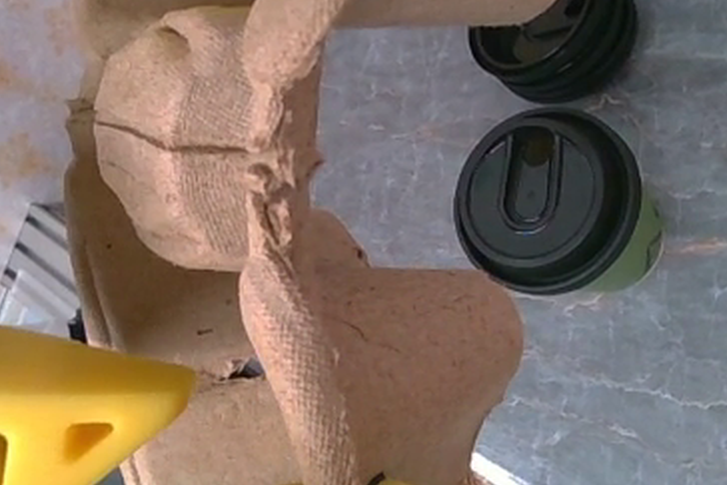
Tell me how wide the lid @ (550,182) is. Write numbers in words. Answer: eight centimetres
